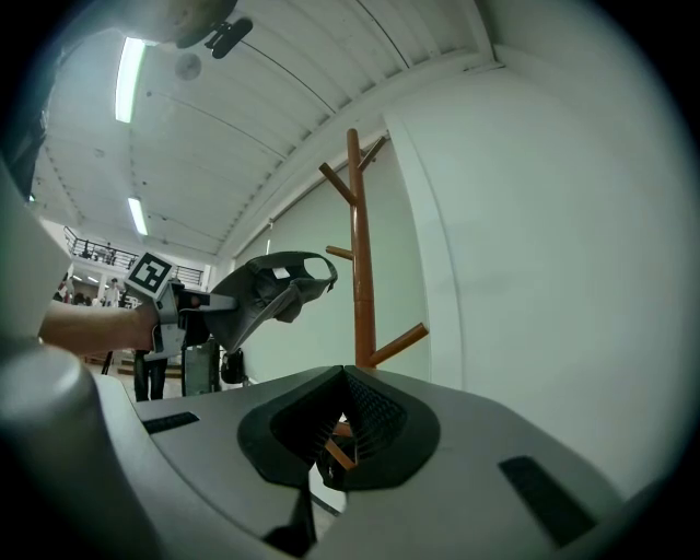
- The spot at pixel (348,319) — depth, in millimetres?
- 953 millimetres
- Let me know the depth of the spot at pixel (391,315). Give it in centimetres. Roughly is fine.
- 79 centimetres
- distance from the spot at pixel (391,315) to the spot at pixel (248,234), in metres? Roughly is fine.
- 2.40 metres
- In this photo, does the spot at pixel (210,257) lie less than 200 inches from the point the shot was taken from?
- yes
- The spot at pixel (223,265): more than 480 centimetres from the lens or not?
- no
